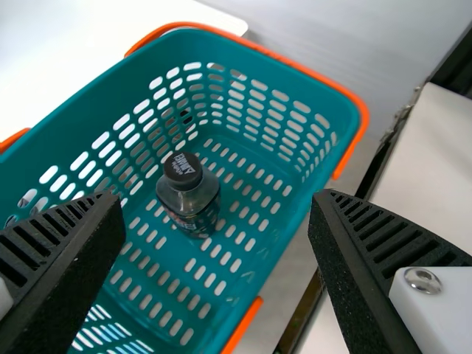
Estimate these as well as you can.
> How wide is the black-capped bottle, so I know how far to open the claw? Tell me briefly.
2.7 inches wide.
